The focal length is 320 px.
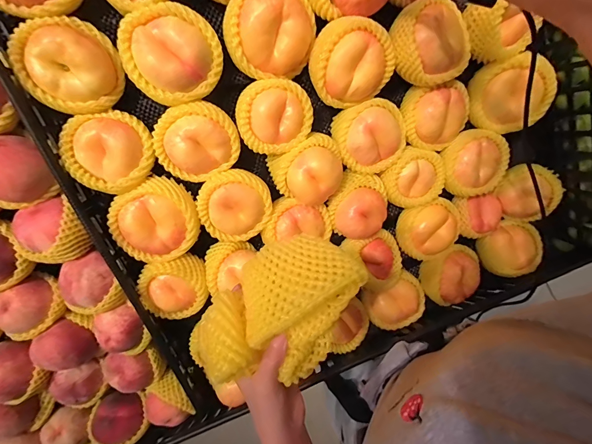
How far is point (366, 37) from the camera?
39.6cm

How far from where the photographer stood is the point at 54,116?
1.330 ft

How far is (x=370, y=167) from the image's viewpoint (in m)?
0.477

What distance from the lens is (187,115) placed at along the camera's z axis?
39.2 cm

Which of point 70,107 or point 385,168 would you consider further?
point 385,168

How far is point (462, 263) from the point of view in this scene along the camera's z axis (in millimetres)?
540

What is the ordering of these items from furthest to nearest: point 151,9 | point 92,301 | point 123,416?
point 123,416, point 92,301, point 151,9

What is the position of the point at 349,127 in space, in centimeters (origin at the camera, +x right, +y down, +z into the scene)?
(7.6, -13.3, 45.0)

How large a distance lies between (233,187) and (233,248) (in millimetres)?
100

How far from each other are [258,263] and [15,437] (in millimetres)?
553

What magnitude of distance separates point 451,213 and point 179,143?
436 mm

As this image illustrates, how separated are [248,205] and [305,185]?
0.084 meters

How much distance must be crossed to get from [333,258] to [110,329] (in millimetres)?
367

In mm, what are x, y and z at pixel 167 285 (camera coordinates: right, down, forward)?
(-185, 92, 461)

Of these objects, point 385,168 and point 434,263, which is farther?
point 434,263

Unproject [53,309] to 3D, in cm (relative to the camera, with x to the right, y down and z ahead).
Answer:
(-34.5, 12.5, 45.7)

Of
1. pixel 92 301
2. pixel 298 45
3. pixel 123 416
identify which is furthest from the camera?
pixel 123 416

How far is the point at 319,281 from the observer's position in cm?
25.1

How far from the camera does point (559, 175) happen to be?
21.04 inches

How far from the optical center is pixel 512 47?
17.45 inches

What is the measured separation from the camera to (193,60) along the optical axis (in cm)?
36.8

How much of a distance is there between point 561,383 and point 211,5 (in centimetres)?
50.1

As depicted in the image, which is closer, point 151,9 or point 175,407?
point 151,9
